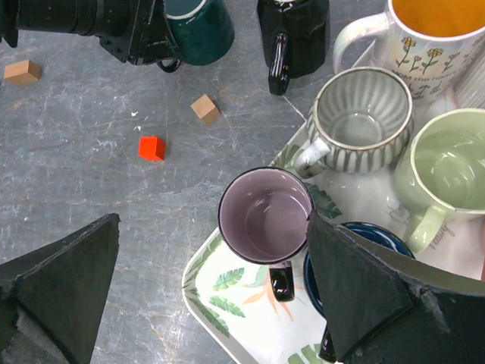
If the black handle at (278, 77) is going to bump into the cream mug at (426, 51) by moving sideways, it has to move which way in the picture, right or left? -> right
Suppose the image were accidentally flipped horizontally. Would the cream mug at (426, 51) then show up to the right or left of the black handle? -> left
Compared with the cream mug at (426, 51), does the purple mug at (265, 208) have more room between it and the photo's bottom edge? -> no
